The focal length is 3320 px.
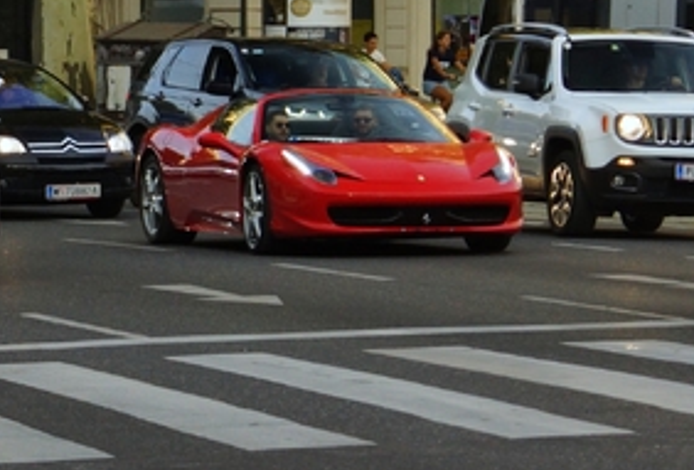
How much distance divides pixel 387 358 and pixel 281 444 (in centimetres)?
338

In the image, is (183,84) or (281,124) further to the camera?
(183,84)

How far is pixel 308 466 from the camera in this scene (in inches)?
462

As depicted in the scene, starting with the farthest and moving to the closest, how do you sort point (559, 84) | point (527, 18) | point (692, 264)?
point (527, 18) → point (559, 84) → point (692, 264)

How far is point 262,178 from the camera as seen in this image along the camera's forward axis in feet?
81.0

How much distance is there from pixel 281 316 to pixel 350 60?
41.3 feet

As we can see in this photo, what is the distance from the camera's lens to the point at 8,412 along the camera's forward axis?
536 inches

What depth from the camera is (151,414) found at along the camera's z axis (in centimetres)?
1340

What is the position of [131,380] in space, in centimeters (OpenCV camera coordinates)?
(-96, 65, 1482)

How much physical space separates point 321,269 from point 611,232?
23.4ft

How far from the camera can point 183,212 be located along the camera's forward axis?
26290mm

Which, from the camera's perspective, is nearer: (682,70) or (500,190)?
(500,190)

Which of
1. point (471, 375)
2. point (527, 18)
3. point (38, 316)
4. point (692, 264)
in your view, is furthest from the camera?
point (527, 18)

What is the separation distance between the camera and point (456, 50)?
5239 centimetres

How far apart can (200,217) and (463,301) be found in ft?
22.0

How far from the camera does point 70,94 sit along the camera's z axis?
1302 inches

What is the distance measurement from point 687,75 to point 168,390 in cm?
1526

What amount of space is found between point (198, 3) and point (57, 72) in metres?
13.4

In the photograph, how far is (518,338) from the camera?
16.7 meters

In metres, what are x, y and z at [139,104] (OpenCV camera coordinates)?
(-2.10, -1.31, 33.51)

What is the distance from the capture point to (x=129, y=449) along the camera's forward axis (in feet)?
40.4

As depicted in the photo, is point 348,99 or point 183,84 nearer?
point 348,99

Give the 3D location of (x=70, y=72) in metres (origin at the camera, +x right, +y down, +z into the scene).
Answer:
(-3.80, -2.23, 45.64)
